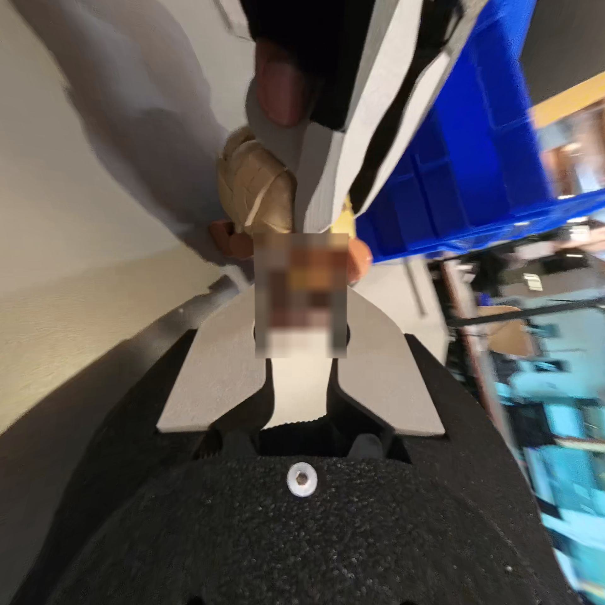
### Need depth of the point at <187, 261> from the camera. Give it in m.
0.147m

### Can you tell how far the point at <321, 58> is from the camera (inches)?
3.2in

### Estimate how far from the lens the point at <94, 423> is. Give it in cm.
10.1cm

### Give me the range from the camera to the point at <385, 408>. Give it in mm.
68mm

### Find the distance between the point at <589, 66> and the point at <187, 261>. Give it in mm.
702mm

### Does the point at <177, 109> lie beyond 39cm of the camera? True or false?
false

